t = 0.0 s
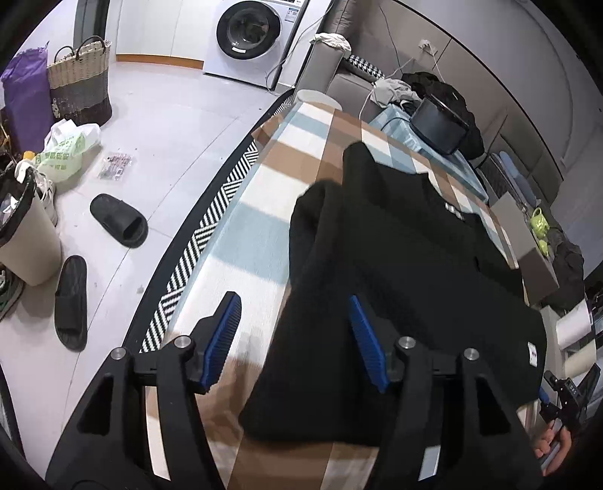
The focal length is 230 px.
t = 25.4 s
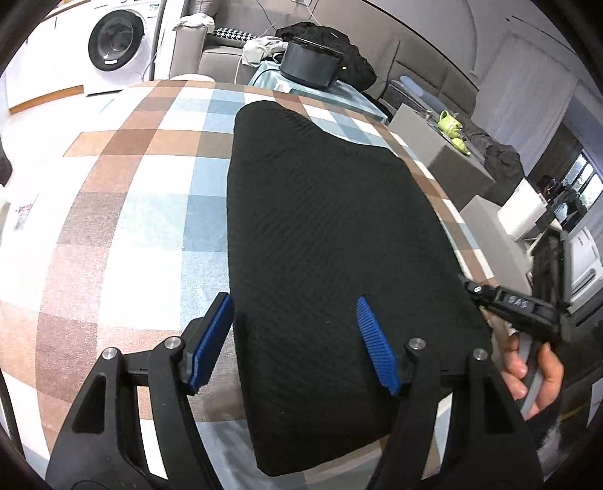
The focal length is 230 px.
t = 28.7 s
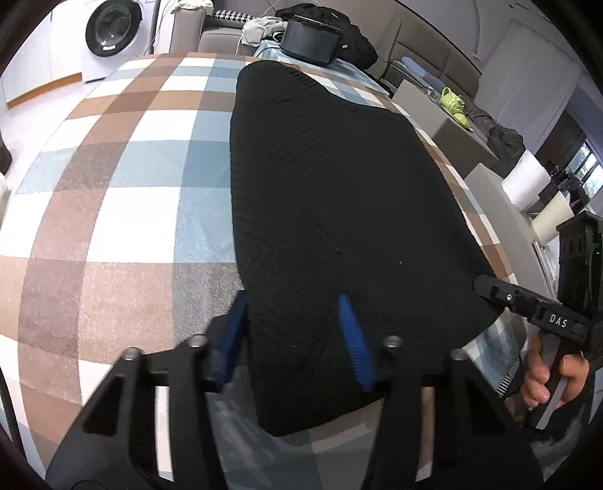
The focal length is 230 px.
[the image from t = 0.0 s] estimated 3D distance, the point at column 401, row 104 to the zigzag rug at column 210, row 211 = 140.1 centimeters
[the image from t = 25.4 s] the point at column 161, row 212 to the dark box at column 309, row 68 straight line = 97.5 centimeters
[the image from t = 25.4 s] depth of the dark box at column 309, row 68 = 82.6 centimeters
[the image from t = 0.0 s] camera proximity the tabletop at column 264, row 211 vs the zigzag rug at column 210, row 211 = the tabletop
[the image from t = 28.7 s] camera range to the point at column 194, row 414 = 4.4 centimeters
